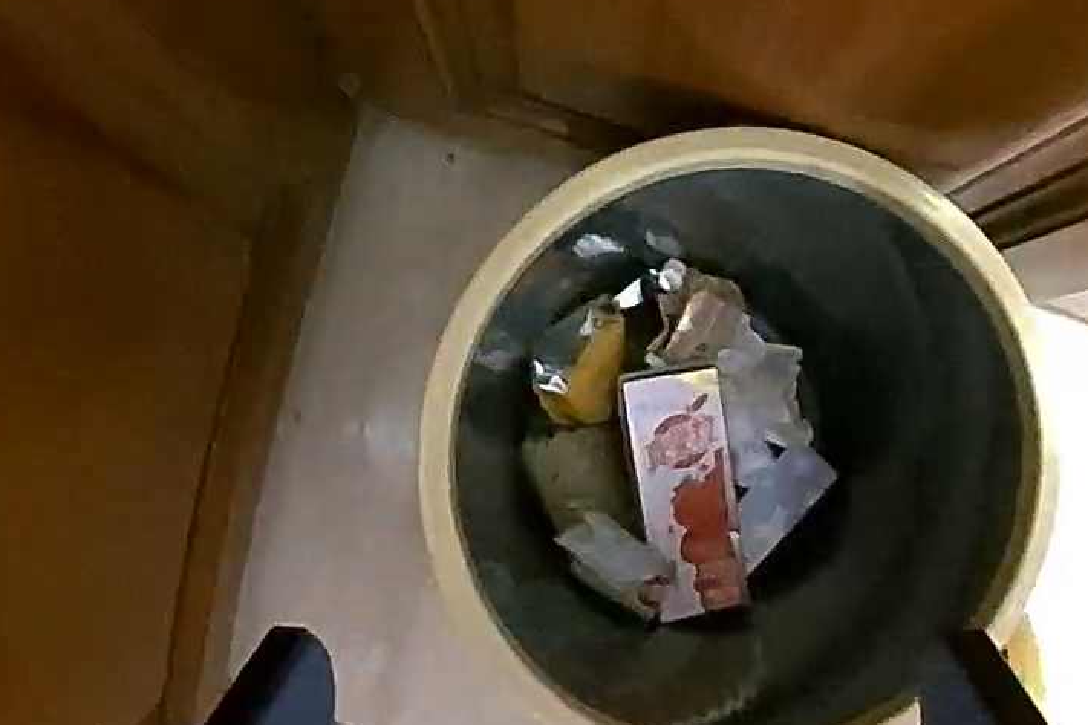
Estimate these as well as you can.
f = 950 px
Query: Is it false that the round bin at x=853, y=265 is smaller than the trash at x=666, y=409 in real life?
Result: yes
Query: Compared with the spot now at the image centre, does the round bin at x=853, y=265 slip out of the picture later or earlier when the camera turns left?
Result: earlier
Query: Is the round bin at x=853, y=265 closer to the image's right edge than to its left edge?
Result: yes
Query: If a lidar swept both from the same distance, which of the round bin at x=853, y=265 or the trash would it hit with more beams?
Result: the round bin
